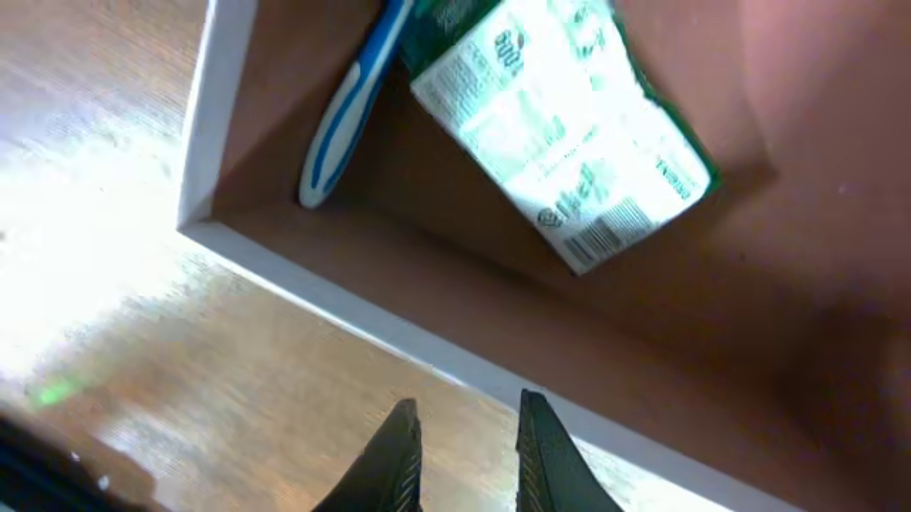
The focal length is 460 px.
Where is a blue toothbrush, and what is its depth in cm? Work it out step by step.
Pixel: (346, 114)
Edges: (336, 93), (371, 108)
Size in pixels = √((371 − 336)² + (108 − 93)²) = 38 px
Physical size ≈ 1.1 cm
Depth = focal length × physical size / size in pixels = 460 × 1.1 / 38 = 13.3 cm
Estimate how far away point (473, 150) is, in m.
0.137
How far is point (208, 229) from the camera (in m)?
0.112
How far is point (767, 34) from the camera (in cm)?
14.8
